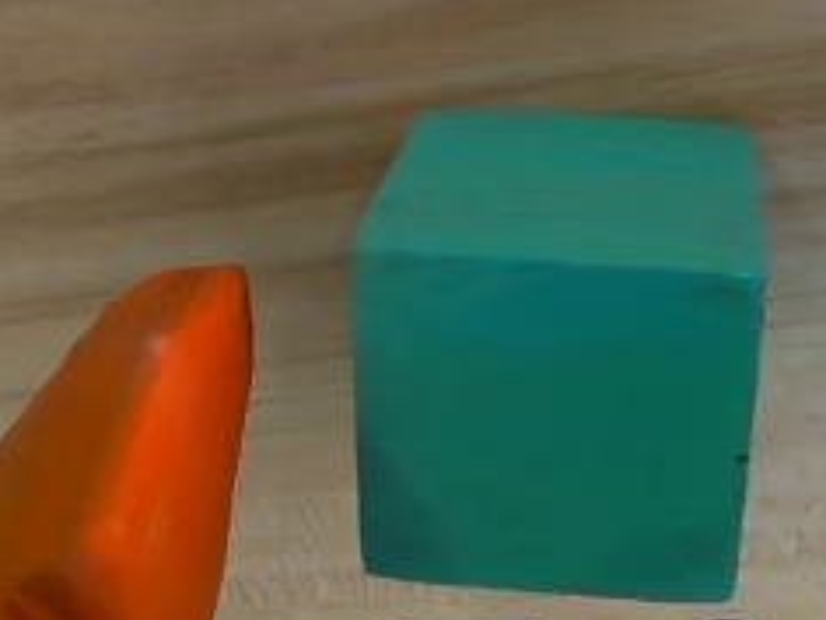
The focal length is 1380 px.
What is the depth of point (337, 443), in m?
0.190
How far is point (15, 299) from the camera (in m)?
0.185
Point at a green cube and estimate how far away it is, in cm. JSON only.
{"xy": [565, 352], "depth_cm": 13.5}
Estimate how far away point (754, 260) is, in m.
0.132
